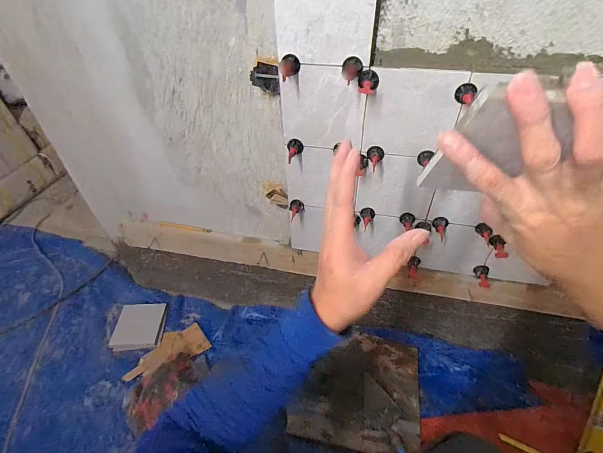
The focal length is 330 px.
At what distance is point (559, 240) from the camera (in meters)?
0.24

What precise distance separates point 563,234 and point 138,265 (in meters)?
1.16

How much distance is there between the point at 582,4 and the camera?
427mm

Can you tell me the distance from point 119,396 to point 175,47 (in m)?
0.97

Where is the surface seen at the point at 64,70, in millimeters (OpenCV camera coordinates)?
(-490, -322, 680)

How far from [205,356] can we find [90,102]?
2.615 ft

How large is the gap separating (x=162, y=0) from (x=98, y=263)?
1.14 meters

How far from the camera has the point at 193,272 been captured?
3.631ft

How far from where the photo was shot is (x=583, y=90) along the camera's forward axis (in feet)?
0.63

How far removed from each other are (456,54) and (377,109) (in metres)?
0.14

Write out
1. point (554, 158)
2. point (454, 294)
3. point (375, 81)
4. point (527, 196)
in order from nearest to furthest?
point (554, 158) → point (527, 196) → point (375, 81) → point (454, 294)

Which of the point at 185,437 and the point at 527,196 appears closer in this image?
the point at 527,196

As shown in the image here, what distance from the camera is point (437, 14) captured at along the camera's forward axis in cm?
46.7

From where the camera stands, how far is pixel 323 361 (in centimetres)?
100.4

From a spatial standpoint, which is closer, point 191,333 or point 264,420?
point 264,420

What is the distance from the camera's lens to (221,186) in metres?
0.79

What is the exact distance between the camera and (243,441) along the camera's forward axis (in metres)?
0.94

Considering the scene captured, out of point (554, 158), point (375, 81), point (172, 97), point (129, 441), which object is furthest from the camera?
point (129, 441)

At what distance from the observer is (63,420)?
36.27 inches

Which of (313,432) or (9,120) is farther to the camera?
(9,120)

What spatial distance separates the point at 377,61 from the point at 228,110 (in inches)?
11.64

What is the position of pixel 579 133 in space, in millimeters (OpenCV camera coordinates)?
(168, -56, 199)

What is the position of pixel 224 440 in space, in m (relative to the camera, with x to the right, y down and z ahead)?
(-0.221, 0.616, 0.946)
